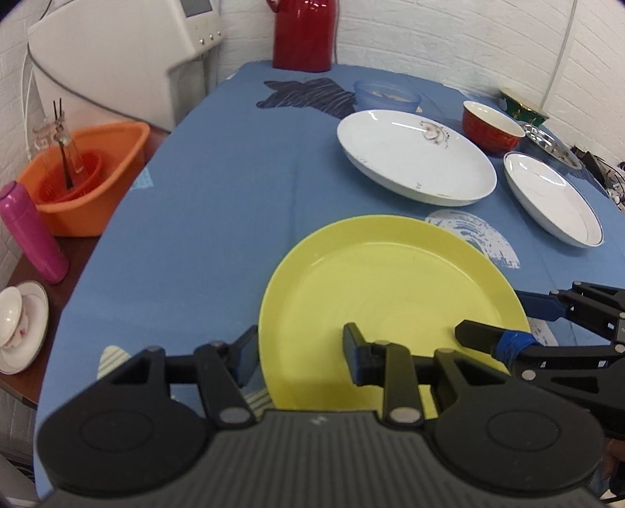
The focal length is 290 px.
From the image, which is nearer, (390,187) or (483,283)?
(483,283)

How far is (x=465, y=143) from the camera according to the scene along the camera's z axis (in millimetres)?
310

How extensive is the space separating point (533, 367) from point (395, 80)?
2.140 feet

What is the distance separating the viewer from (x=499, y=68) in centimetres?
57.3

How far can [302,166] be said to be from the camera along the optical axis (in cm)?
28.3

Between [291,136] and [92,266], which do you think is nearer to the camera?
[92,266]

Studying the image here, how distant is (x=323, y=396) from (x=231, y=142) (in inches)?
11.22

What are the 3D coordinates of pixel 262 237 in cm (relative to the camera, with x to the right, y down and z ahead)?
(-4.5, -1.7, 21.8)

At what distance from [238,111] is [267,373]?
36.6 cm

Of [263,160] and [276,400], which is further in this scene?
[263,160]

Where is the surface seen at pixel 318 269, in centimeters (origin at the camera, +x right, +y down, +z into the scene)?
(-0.2, 0.6, 18.6)

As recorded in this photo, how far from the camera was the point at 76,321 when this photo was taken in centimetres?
15.2

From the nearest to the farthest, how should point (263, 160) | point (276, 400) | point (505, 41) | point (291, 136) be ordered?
point (276, 400)
point (263, 160)
point (291, 136)
point (505, 41)

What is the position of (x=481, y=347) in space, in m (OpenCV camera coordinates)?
(0.096, 0.053, 0.153)

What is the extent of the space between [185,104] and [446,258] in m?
0.642

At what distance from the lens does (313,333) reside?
0.159 meters

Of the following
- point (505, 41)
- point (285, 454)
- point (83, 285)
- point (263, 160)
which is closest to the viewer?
point (285, 454)

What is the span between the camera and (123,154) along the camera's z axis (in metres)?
0.506

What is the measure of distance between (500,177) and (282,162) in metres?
0.286

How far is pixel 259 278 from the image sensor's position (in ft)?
0.638

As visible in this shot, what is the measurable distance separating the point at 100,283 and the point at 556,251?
442 millimetres

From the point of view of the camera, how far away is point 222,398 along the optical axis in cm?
6.5

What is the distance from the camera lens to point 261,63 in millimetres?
571
